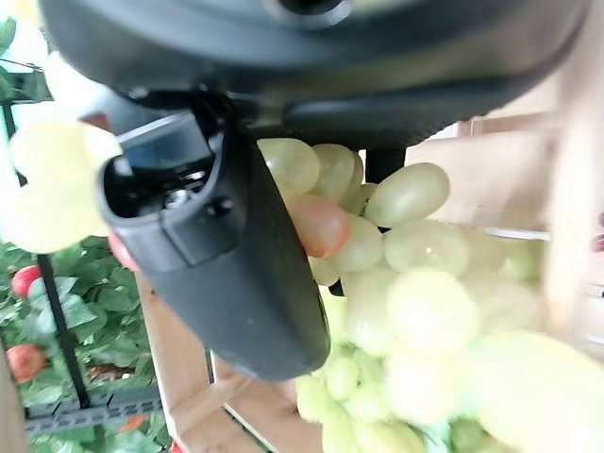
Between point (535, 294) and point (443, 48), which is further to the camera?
point (535, 294)

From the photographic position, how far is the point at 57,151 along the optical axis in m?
0.082

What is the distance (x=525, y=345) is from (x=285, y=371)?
7.5 centimetres

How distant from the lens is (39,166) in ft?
0.271

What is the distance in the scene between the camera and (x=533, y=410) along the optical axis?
79 millimetres

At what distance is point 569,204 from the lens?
0.325ft

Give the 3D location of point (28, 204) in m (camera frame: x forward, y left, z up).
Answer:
(0.082, 0.078, 0.009)

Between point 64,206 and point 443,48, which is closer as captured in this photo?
point 443,48

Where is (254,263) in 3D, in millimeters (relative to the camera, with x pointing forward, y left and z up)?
(62, 10, -6)

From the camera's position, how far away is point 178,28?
0.130ft

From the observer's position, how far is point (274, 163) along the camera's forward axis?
0.089 meters

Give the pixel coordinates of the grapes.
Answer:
[396,244]

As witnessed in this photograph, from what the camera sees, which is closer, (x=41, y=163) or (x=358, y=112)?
(x=358, y=112)

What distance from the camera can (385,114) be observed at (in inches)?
2.37

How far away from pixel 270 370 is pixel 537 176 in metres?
0.185

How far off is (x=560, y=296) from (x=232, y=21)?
0.452 feet

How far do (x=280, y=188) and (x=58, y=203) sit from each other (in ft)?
0.212

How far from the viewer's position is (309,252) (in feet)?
0.309
